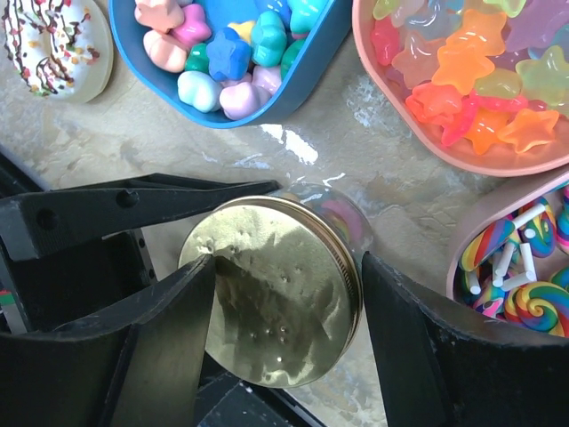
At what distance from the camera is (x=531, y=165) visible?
119 mm

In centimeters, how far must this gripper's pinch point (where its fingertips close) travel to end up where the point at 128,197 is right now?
7.4

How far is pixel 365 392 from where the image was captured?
0.710 feet

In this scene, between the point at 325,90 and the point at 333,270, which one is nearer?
the point at 333,270

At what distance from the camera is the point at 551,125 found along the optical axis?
5.28 inches

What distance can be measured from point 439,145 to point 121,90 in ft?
0.649

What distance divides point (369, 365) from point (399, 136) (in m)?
0.135

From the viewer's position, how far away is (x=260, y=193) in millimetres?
189

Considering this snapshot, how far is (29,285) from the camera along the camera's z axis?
0.412 feet

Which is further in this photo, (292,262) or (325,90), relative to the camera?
(325,90)

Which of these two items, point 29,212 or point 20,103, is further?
point 20,103

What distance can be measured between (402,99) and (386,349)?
10.4cm

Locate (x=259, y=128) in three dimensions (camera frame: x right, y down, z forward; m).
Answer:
(-0.018, -0.051, 0.197)

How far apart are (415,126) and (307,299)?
76 millimetres

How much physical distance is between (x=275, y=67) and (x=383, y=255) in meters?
0.111

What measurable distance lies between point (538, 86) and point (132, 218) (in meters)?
0.170

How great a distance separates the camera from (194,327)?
0.114 metres

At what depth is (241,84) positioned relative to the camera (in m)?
0.159

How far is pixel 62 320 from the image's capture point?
0.136m

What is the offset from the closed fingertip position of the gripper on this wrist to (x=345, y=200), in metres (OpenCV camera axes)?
(0.030, -0.028, 0.036)

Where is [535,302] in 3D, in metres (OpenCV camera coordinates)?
(0.092, 0.031, 0.131)

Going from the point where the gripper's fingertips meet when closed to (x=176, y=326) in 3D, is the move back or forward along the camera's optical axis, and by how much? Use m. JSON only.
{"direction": "back", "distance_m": 0.053}

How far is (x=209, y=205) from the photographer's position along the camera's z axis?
0.171 meters

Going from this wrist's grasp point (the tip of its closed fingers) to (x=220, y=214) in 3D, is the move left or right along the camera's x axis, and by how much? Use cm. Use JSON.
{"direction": "left", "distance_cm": 2.8}

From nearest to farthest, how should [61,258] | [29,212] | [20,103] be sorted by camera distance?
[29,212] < [61,258] < [20,103]

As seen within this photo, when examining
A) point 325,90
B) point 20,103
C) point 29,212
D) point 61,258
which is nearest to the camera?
point 29,212

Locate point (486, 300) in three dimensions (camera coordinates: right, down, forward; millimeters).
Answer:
(75, 31, 133)
